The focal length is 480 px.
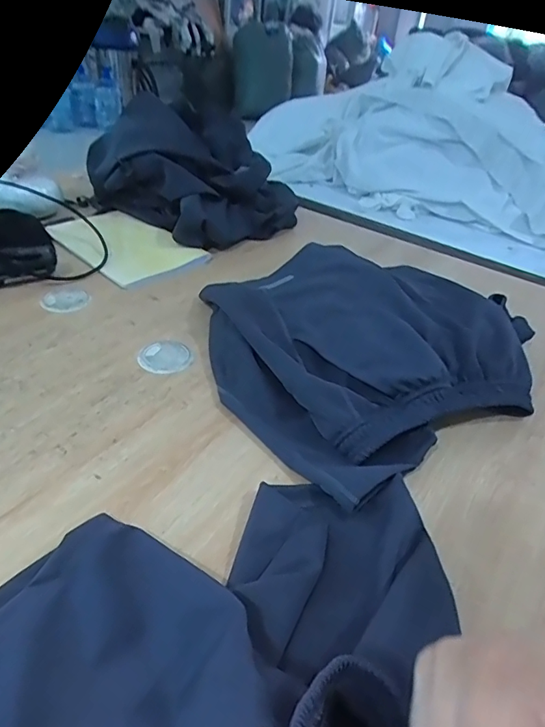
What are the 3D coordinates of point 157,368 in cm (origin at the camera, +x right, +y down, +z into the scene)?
(-13.9, 0.6, 58.1)

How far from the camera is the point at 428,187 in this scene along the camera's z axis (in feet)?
3.706

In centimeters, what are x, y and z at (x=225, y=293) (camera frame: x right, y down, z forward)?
(-6.4, -9.7, 66.9)

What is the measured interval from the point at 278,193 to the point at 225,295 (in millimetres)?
394

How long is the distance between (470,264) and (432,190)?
0.290m

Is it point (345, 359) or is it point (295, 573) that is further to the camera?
point (345, 359)

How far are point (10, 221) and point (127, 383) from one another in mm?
424

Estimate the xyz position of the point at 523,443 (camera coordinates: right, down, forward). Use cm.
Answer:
(27.8, 8.9, 53.7)

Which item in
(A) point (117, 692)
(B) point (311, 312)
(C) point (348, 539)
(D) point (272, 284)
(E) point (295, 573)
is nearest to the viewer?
(A) point (117, 692)

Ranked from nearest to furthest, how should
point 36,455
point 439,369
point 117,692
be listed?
1. point 117,692
2. point 36,455
3. point 439,369

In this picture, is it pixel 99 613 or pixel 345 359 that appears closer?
pixel 99 613

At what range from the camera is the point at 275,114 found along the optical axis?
1.505 m

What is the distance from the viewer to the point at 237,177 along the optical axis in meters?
0.888

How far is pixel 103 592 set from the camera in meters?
0.347

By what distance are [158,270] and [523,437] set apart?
0.569 meters

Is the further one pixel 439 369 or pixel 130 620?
pixel 439 369

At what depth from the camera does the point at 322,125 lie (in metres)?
1.312

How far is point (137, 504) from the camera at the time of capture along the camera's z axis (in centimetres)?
43.2

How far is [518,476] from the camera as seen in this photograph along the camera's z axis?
0.499 meters

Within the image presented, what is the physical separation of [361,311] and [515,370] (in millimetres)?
191

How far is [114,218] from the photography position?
908mm

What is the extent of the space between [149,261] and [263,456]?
0.447m

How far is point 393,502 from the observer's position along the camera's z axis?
0.437 metres
